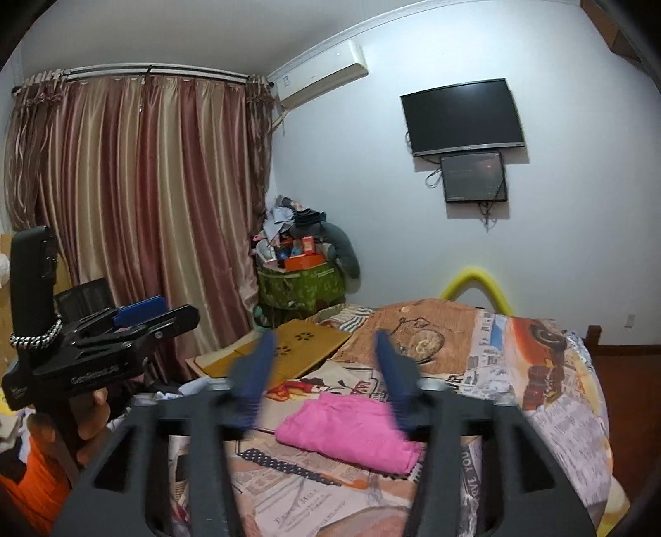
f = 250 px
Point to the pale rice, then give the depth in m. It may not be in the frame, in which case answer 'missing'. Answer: missing
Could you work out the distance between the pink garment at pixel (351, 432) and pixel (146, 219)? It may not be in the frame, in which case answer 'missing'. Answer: about 1.74 meters
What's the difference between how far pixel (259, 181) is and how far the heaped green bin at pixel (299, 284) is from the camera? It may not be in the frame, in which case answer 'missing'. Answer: about 0.36 meters
